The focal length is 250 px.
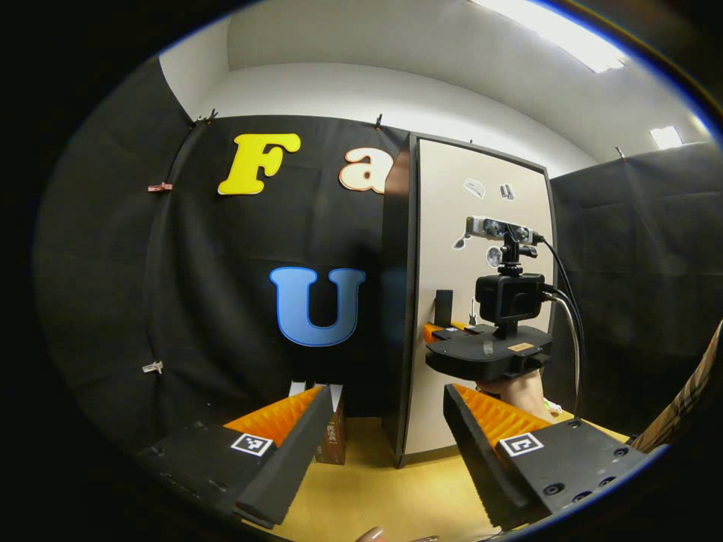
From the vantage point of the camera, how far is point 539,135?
128.4 centimetres

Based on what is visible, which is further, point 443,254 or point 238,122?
point 238,122

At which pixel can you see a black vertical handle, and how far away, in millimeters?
(442, 308), 391 millimeters

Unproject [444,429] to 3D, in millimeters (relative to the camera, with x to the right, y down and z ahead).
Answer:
(185, 430, 431)

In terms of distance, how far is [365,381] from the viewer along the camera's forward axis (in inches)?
32.69

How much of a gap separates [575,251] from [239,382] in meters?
1.74

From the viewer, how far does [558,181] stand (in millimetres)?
1012

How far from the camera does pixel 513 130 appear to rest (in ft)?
3.93

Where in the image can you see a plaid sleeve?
[678,409]

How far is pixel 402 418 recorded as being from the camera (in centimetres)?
42.7

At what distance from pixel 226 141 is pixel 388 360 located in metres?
1.05

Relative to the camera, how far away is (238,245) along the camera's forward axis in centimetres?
74.1

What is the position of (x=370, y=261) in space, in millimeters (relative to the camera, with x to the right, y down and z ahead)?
(30, -38, 850)

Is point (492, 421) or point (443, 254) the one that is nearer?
point (492, 421)

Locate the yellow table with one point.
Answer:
(390, 488)

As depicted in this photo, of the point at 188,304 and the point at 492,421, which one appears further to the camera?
the point at 188,304

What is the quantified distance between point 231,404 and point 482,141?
75.71 inches

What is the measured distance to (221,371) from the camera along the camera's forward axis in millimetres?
715

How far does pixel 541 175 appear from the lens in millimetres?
455

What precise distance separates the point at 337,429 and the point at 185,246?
807 mm
